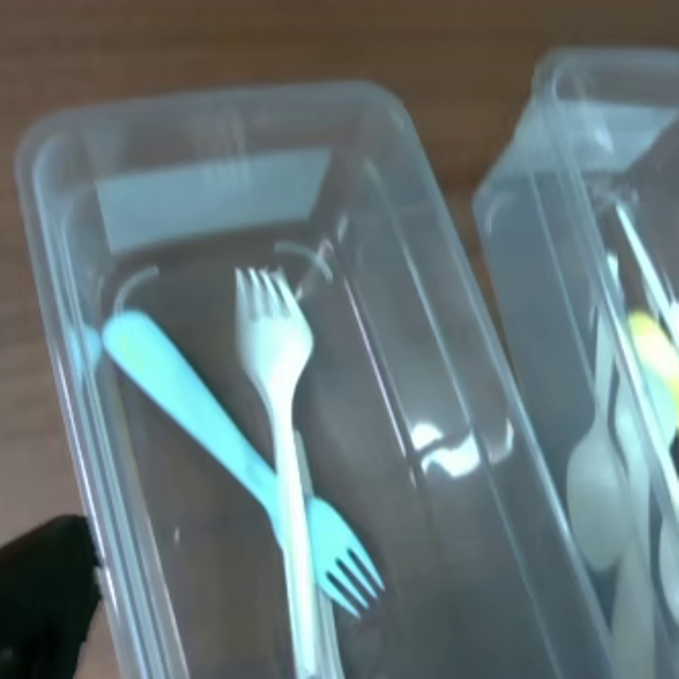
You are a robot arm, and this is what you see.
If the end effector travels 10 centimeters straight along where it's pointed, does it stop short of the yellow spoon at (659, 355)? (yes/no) yes
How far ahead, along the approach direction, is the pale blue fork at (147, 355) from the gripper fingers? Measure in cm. roughly 16.9 centimeters
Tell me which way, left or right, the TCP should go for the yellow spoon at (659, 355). right
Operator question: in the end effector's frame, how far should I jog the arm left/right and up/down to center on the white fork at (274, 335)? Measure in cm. left: 6.0 centimeters, down: 7.1 centimeters
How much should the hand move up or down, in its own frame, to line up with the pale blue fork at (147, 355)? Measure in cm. down: 6.5 centimeters
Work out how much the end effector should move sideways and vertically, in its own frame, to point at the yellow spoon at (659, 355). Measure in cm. right: 13.6 centimeters, down: 10.3 centimeters
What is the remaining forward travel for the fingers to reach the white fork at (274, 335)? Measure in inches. roughly 7.8 inches
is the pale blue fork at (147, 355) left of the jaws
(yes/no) yes
